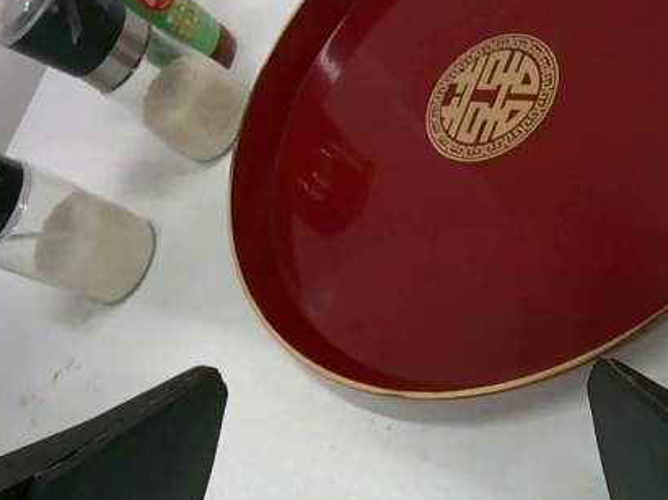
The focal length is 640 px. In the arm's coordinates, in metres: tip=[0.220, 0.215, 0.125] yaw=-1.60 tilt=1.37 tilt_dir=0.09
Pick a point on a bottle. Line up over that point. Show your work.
Bottle: pixel (26, 222)
Where the gripper would land: (574, 459)
Gap right in the picture ≈ -0.272 m
Gap up in the picture ≈ 0.152 m
Picture right, in the arm's axes = (cos(yaw), sin(yaw)) = (cos(-1.60), sin(-1.60)) = (-0.029, -1.000)
Picture up, in the arm's axes = (-sin(yaw), cos(yaw)) = (1.000, -0.029)
Move = gap right × picture right + gap up × picture up = -0.272 × (-0.029, -1.000) + 0.152 × (1.000, -0.029) = (0.160, 0.268) m
Target = tip + move = (0.220, 0.215) + (0.160, 0.268) = (0.380, 0.483) m
Length of the move = √(0.160² + 0.268²) = 0.312 m
Lined up before the move (within 0.02 m)? 0.312 ≥ 0.02, so no
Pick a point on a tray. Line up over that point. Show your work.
Tray: pixel (533, 109)
Where the gripper would land: (574, 459)
Gap right in the picture ≈ 0.005 m (measured in the arm's xy plane; from this camera angle, the point appears left of the landing spot)
Gap up in the picture ≈ 0.153 m
Picture right, in the arm's axes = (cos(yaw), sin(yaw)) = (cos(-1.60), sin(-1.60)) = (-0.029, -1.000)
Picture up, in the arm's axes = (-sin(yaw), cos(yaw)) = (1.000, -0.029)
Move = gap right × picture right + gap up × picture up = 0.005 × (-0.029, -1.000) + 0.153 × (1.000, -0.029) = (0.153, -0.009) m
Target = tip + move = (0.220, 0.215) + (0.153, -0.009) = (0.373, 0.206) m
Length of the move = √(0.153² + (-0.009)²) = 0.153 m
Lined up before the move (within 0.02 m)? 0.153 ≥ 0.02, so no
